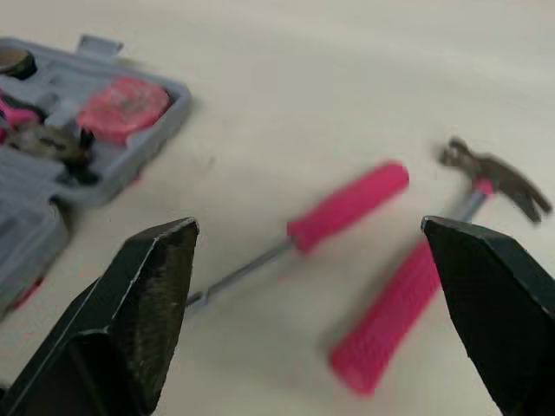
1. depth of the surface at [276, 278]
In camera coordinates, the surface at [276, 278] has a depth of 18.8 centimetres.
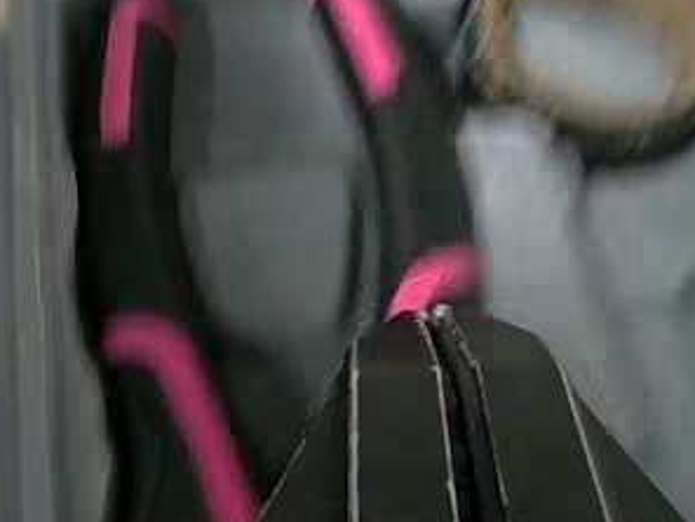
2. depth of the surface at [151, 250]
In camera coordinates, the surface at [151, 250] has a depth of 12.3 centimetres.
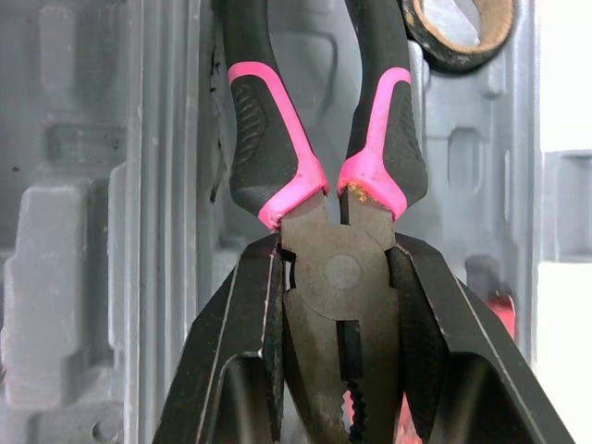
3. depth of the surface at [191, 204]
In camera coordinates, the surface at [191, 204] has a depth of 10.5 centimetres.
